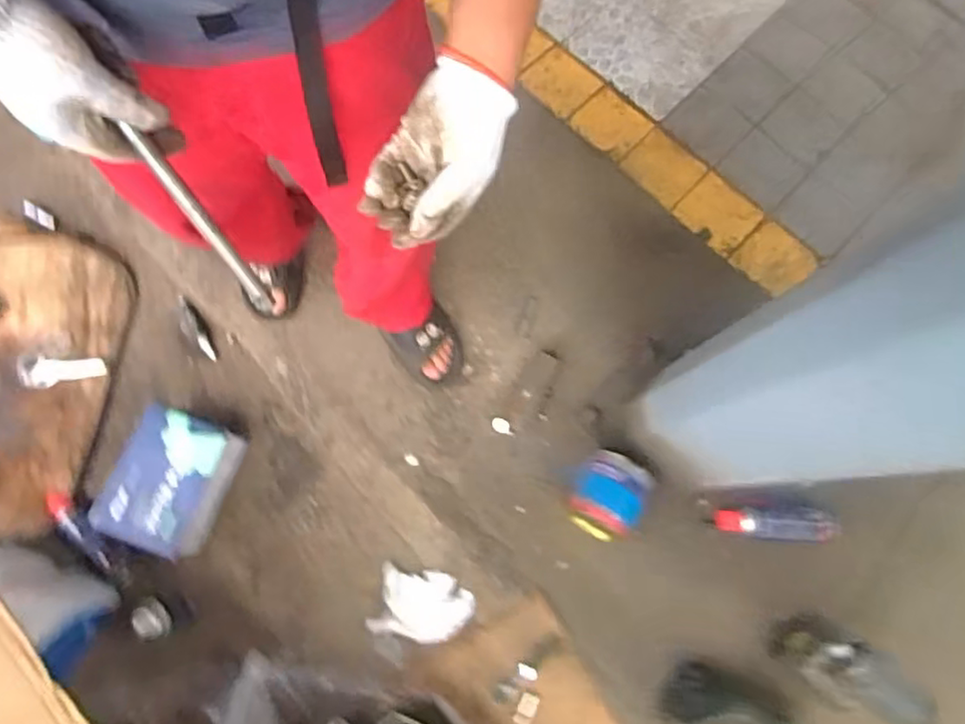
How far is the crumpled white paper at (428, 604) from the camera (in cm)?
111.8
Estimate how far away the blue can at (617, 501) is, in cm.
110.0
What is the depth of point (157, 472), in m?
1.086
